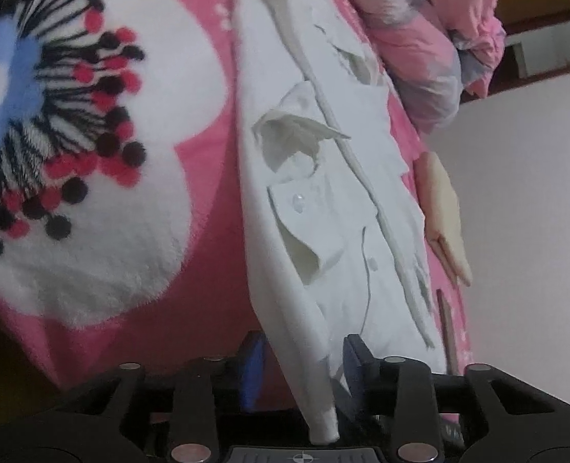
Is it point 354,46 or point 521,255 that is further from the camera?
point 521,255

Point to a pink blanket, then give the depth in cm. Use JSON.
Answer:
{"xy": [211, 233], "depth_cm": 17.8}

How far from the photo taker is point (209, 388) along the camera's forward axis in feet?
0.286

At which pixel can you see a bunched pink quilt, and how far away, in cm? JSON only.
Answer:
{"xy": [410, 18], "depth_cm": 74.8}

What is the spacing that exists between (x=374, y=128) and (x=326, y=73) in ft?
0.446

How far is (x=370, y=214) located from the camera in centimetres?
34.6

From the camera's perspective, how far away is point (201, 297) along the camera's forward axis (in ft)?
0.595

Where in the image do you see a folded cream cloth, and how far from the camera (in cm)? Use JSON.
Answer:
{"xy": [447, 217], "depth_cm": 75.4}

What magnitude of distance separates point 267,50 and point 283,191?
0.120 meters

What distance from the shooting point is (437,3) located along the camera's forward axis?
0.744 metres

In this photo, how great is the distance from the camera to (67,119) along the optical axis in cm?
12.1

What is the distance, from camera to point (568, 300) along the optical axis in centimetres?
128.8

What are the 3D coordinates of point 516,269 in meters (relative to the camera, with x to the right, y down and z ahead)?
(1.035, 0.161, 1.490)

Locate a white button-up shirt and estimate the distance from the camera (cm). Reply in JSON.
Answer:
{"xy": [329, 223], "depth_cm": 25.1}

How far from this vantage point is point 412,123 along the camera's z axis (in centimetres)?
104.5

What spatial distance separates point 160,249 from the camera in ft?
0.530

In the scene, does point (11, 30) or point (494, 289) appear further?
point (494, 289)

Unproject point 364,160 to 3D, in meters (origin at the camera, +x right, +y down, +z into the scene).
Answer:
(0.080, -0.073, 0.378)

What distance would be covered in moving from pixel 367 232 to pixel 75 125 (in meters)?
0.262

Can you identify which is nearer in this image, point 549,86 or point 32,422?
point 32,422

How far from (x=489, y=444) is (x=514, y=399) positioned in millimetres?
24

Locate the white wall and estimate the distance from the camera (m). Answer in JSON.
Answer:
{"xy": [558, 300], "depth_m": 1.311}
